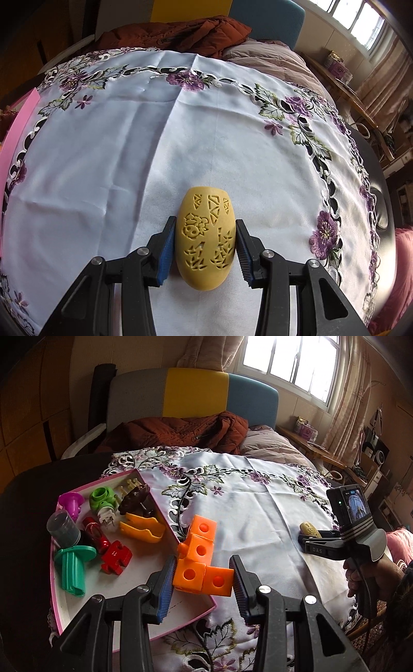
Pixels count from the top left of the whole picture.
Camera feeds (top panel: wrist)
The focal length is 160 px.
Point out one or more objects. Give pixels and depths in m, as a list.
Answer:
- white tablecloth (129, 155): 0.134 m
- yellow carved oval block (205, 239): 0.094 m

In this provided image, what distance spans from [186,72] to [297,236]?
10.76 inches

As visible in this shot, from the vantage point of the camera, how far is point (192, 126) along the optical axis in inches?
6.46

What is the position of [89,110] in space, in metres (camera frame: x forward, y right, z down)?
(0.147, -0.147, -0.089)

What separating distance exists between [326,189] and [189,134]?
189 millimetres

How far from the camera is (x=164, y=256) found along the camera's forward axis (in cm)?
7.8

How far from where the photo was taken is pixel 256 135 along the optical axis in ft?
0.585

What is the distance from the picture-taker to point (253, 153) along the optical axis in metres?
0.165

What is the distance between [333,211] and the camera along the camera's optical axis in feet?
0.507

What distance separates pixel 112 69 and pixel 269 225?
0.329 m

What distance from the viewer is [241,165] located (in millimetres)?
155

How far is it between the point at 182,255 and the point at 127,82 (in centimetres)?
23.3

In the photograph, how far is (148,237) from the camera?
108 mm

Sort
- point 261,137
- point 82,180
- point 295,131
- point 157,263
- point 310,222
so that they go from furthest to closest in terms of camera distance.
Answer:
1. point 295,131
2. point 261,137
3. point 310,222
4. point 82,180
5. point 157,263

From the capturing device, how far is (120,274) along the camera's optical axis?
2.45 inches

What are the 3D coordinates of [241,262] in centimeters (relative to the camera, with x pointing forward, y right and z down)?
(9.1, 2.3, 5.3)

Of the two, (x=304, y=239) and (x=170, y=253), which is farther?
(x=304, y=239)

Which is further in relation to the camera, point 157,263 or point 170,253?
point 170,253
